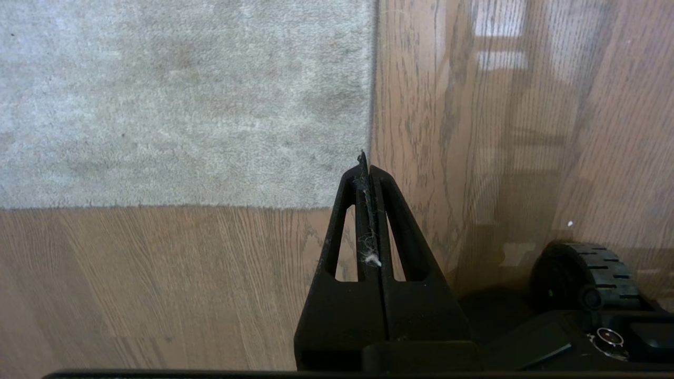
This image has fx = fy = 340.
does the surface at (252, 59) sit further than 20 centimeters away from the lens
Reply YES or NO.

YES

Which is the more faraway one, the surface at (80, 170) or the surface at (55, 32)?

The surface at (80, 170)

From the camera's point of view, is the surface at (622, 46) more than 30 centimeters away? Reply YES or NO.

YES

Not the pixel distance, the real one: how far is the surface at (622, 46) from the surface at (55, 32)? Roughly is fine.

69 centimeters

Measure how far the surface at (523, 145) and the surface at (436, 60) are from each other. Roughly is fine.

17 centimeters

